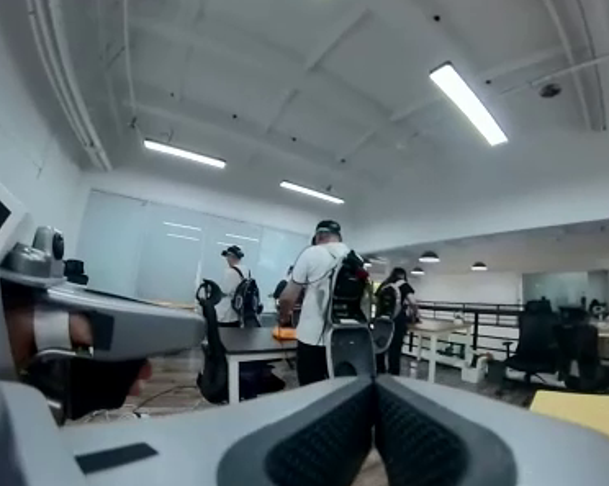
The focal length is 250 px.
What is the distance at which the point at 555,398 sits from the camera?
1.810ft

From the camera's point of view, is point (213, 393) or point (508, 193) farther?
point (508, 193)

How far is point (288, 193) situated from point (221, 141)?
1774 millimetres

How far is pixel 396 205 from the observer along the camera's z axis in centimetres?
488.2

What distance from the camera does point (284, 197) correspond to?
18.239 ft

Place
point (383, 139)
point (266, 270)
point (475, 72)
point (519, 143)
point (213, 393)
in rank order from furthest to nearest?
point (266, 270)
point (383, 139)
point (519, 143)
point (475, 72)
point (213, 393)

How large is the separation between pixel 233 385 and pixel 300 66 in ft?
11.108

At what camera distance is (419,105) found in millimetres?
2868

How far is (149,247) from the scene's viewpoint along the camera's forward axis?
14.658 ft

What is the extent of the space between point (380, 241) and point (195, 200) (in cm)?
383.9

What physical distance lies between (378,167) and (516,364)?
4350 millimetres

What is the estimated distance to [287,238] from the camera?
5542mm

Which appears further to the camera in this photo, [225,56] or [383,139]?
[383,139]

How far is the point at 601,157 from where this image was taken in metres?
1.591

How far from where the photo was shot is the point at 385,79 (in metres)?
2.703

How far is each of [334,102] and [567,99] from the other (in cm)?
316.6

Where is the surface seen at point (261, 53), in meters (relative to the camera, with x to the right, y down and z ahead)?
(-0.655, -2.293, 2.713)

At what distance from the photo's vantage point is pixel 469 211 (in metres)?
3.366

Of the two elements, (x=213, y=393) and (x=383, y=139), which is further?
(x=383, y=139)

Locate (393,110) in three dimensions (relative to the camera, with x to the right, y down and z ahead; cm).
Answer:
(121.2, -199.0, 323.0)

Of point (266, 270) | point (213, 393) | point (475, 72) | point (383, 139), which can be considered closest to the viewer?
point (213, 393)

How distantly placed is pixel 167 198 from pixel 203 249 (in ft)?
3.820

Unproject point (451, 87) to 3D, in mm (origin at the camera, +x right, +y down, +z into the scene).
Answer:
(1108, -1314, 1585)
